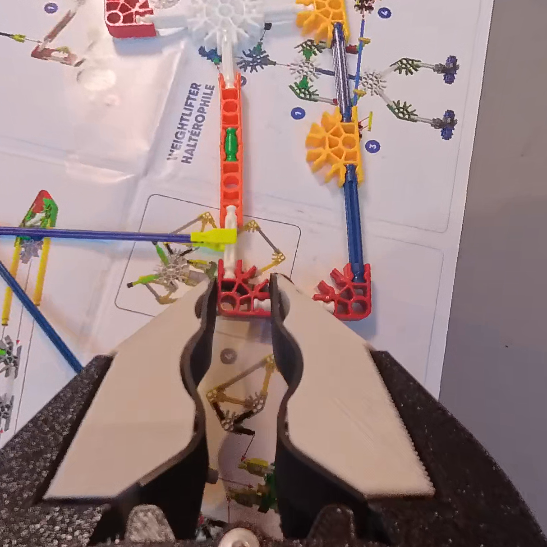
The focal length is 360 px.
The red connector at (241, 293) has a depth from the camera of 15.4 cm.
As far as I can tell, the printed instruction sheet at (52, 122) is 17.7 cm from the camera.
Ranking pixel (359, 115) and the long blue rod at (94, 235) by depth, the farther comes out as pixel (359, 115).
Pixel (55, 333) and pixel (304, 222) differ in depth, and the closer of them is pixel (55, 333).
Looking at the lime clip at (215, 238) and pixel (302, 483), the camera sits closer to pixel (302, 483).
A straight line from the orange strip at (232, 150) to the printed instruction sheet at (52, 122) would be 8.9 cm long.
From the viewpoint of this photo, the orange strip at (232, 150) is 17.0 cm away.
From the lens, pixel (54, 225) is about 16.0 cm away.
